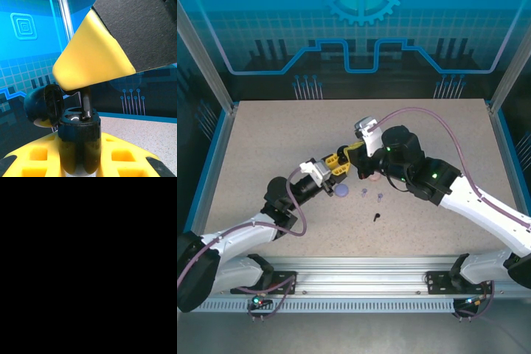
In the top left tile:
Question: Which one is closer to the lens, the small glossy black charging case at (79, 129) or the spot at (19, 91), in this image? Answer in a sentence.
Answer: Looking at the small glossy black charging case at (79, 129) and the spot at (19, 91), what sits nearer the lens is the small glossy black charging case at (79, 129).

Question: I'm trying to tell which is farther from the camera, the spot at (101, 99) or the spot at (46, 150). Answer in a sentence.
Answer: Measured from the camera, the farther of the spot at (101, 99) and the spot at (46, 150) is the spot at (101, 99).

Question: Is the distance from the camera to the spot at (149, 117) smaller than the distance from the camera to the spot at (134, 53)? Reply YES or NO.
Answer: NO

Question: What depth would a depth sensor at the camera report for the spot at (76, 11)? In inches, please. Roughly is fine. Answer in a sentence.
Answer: The camera is separated from the spot at (76, 11) by 31 in.

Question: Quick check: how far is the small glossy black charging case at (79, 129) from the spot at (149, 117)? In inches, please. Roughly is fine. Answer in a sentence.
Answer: The direct distance between the small glossy black charging case at (79, 129) and the spot at (149, 117) works out to 29 in.

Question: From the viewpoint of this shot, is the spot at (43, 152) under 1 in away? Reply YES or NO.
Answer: NO

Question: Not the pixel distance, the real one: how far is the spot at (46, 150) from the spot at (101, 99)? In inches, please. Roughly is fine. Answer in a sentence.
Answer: The distance separating the spot at (46, 150) and the spot at (101, 99) is roughly 32 in.

